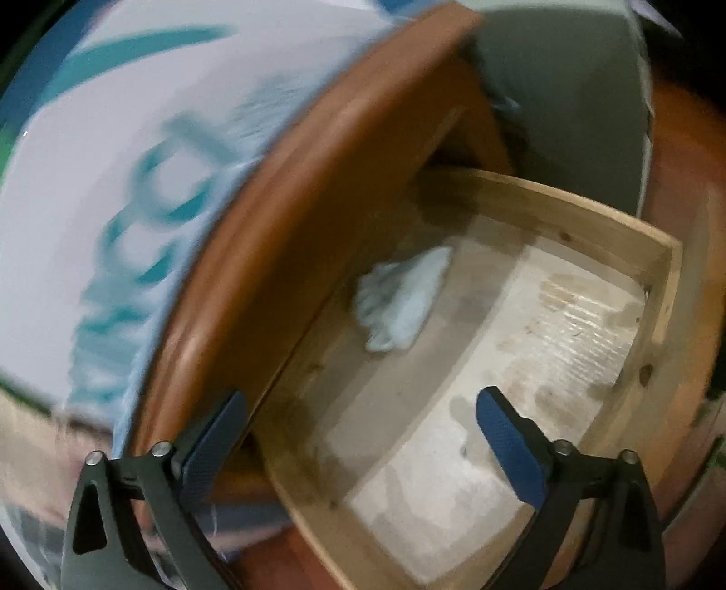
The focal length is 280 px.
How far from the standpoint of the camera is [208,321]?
10.5 cm

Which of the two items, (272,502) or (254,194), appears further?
(272,502)

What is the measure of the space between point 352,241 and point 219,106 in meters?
0.094

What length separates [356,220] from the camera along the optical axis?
0.436ft

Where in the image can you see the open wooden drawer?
(653,254)

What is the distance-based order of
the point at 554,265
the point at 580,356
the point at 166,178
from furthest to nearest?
the point at 554,265 → the point at 580,356 → the point at 166,178

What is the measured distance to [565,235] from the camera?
0.182 metres

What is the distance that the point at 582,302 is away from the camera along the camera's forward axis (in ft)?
0.621

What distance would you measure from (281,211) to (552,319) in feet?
0.757

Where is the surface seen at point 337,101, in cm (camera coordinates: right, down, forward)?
(-1.1, -9.3, 10.0)

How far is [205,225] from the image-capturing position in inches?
4.11

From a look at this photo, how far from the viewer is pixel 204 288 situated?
10.4cm

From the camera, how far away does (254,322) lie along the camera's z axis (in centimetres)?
11.7

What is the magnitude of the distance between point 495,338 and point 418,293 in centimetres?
8.6

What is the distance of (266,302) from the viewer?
11.6 centimetres

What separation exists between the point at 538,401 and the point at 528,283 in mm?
109

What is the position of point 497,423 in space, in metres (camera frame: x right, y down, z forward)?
(0.049, 0.042, 0.087)

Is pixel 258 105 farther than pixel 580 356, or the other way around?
pixel 580 356
